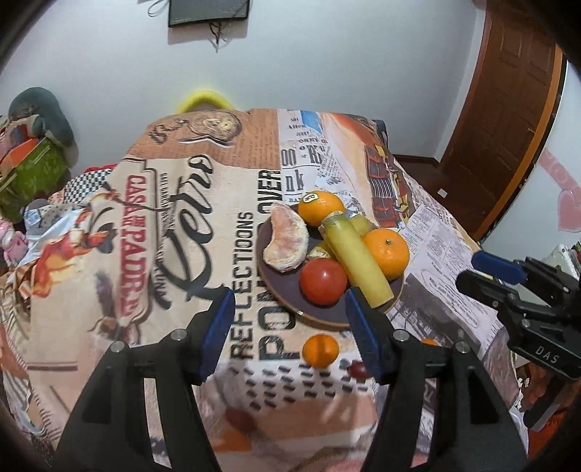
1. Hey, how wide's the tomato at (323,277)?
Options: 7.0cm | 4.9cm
4.9cm
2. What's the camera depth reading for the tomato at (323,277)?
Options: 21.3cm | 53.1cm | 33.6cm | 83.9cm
21.3cm
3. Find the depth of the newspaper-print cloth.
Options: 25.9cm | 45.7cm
25.9cm
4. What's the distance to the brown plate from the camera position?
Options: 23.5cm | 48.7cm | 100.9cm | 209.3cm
23.5cm
